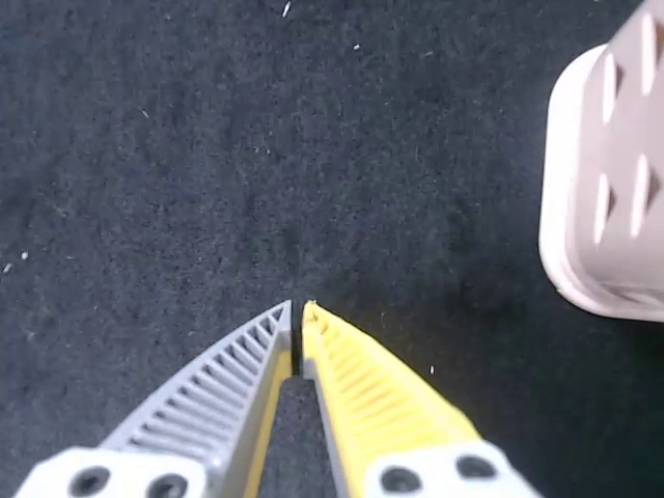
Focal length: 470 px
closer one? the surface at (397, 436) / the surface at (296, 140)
the surface at (397, 436)

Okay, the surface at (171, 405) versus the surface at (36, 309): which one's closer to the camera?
the surface at (171, 405)

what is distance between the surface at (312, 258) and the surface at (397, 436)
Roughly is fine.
7 cm

